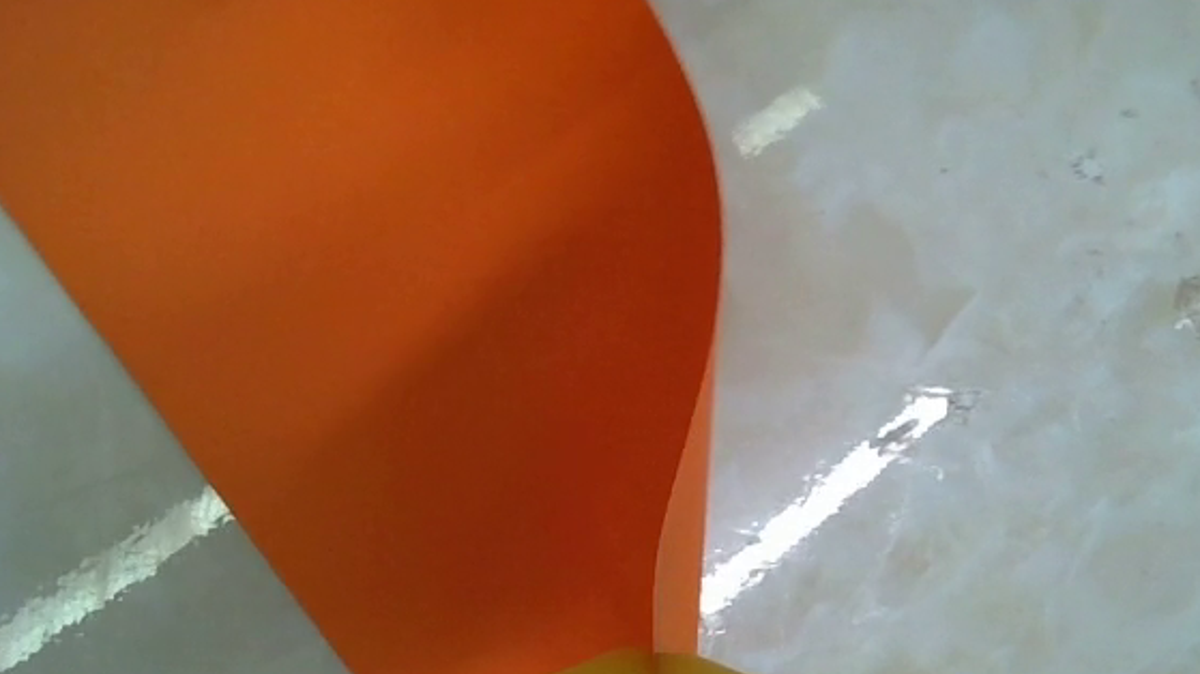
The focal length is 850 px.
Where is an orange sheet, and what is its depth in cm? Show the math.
Location: (389, 228)
Endpoints: (76, 299), (713, 299)
Apparent span = 713 - 76 = 637 px
True span ≈ 9.9 cm
Distance from the camera = focal length × true span / apparent span = 850 × 9.9 / 637 = 13.2 cm
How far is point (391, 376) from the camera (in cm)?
13.2
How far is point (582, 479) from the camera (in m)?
0.142
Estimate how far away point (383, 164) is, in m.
0.130
